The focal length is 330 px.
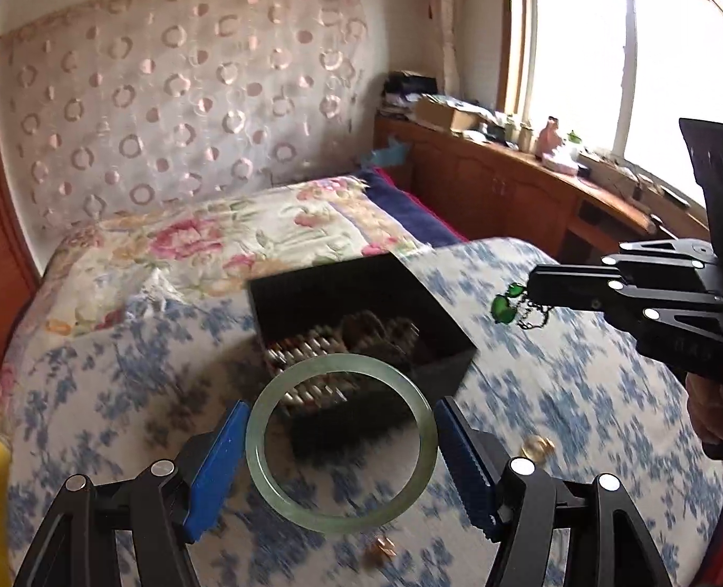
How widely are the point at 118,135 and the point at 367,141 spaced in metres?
1.641

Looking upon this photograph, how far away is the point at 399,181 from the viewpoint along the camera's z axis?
6.136 ft

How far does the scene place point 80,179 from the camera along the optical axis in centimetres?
129.0

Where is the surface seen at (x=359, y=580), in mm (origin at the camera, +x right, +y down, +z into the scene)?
(2, 157, 127)

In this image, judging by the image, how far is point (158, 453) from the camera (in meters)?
0.173

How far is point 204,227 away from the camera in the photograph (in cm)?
104.6

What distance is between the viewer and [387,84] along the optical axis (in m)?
1.923

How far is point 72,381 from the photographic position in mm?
203

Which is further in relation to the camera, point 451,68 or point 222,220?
point 451,68

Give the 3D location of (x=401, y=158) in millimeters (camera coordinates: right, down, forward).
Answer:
(245, -816, 1839)

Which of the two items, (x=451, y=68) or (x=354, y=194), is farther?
(x=451, y=68)

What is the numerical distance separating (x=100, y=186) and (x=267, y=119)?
110.5 cm

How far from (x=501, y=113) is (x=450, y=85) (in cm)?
38.9

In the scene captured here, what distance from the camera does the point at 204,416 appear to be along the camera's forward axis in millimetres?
204

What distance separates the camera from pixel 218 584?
0.112 meters

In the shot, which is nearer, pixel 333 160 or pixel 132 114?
pixel 132 114

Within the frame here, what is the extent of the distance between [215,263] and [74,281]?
1.600 feet
